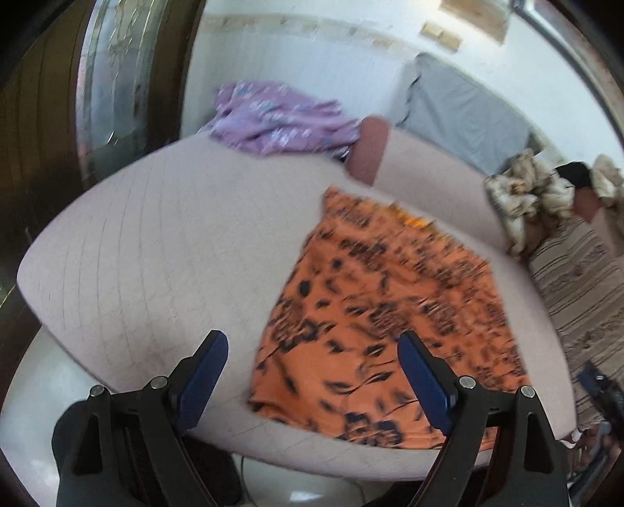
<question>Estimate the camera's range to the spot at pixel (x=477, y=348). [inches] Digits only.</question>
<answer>11.8</answer>
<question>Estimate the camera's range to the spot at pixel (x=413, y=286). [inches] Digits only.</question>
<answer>14.0</answer>
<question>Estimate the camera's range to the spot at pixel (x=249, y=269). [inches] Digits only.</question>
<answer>11.8</answer>
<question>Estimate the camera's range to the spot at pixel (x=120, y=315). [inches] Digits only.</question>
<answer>8.0</answer>
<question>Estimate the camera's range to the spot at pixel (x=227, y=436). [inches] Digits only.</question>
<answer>6.7</answer>
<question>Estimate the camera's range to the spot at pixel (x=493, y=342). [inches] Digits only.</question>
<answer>12.6</answer>
